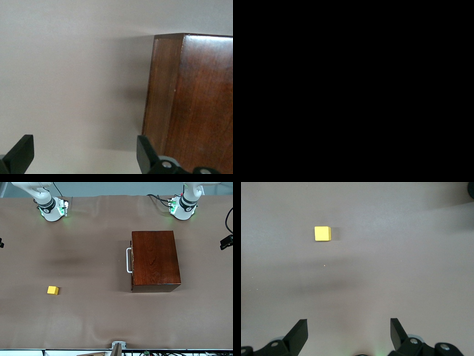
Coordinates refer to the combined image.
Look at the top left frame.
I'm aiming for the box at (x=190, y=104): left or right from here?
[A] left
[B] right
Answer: [B] right
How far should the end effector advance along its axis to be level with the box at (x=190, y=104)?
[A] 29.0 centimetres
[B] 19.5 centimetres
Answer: [B] 19.5 centimetres
